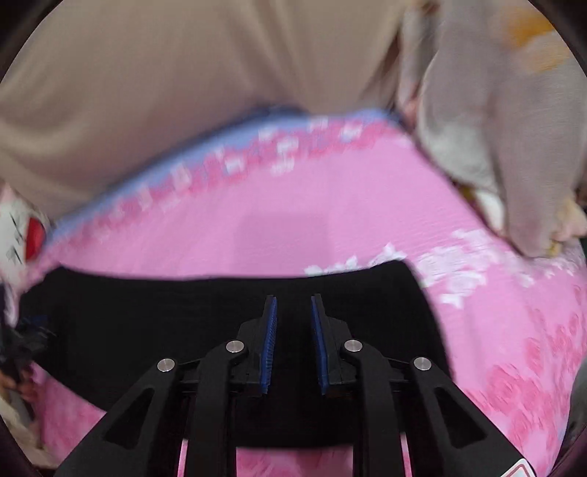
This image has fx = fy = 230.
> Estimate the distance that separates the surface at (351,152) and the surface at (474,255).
7.8 inches
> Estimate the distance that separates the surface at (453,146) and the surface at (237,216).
10.6 inches
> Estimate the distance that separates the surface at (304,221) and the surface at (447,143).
7.9 inches
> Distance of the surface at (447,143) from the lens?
8.1 inches
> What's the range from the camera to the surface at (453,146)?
7.9 inches
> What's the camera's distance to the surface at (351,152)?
10.8 inches
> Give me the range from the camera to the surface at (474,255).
6.0 inches
